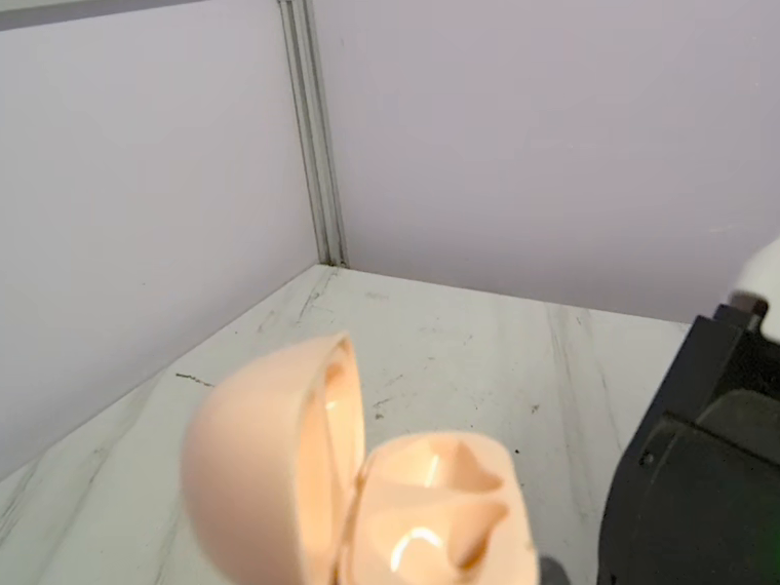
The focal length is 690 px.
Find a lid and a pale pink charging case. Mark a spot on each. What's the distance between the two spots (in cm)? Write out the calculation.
Lid: pixel (270, 463), depth: about 7.0 cm
Pale pink charging case: pixel (393, 544), depth: about 7.1 cm
Difference across the image: about 1.5 cm
Depth difference = 7.1 - 7.0 = 0.1 cm
Total distance = sqrt(difference across the image^2 + depth difference^2) = sqrt(1.5^2 + 0.1^2) = 1.5 cm
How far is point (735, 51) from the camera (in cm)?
71.8
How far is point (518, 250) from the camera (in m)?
0.918
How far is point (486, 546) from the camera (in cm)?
7.0
